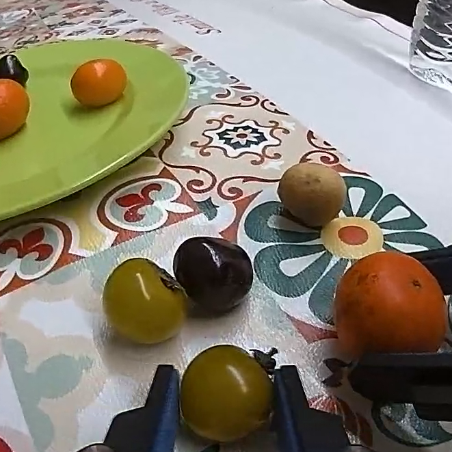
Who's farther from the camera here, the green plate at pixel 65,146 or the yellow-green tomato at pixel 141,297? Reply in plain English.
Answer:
Farther: the green plate
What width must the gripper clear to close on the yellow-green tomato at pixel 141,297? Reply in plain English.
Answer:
I'd say 29 mm.
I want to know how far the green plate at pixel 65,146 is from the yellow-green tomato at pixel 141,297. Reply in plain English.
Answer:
It's about 131 mm.
